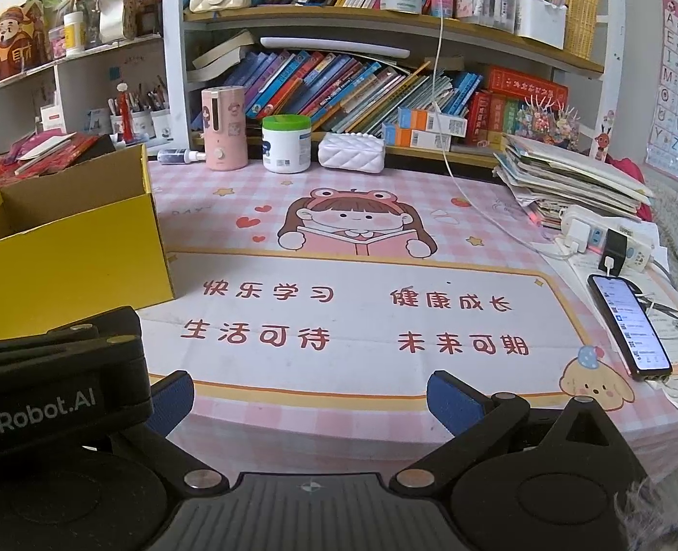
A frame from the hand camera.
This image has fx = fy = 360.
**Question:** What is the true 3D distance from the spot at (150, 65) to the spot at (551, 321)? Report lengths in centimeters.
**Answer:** approx. 116.9 cm

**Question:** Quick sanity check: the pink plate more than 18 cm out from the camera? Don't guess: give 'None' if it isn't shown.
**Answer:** None

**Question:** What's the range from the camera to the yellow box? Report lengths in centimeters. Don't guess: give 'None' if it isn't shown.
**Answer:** approx. 26.0 cm

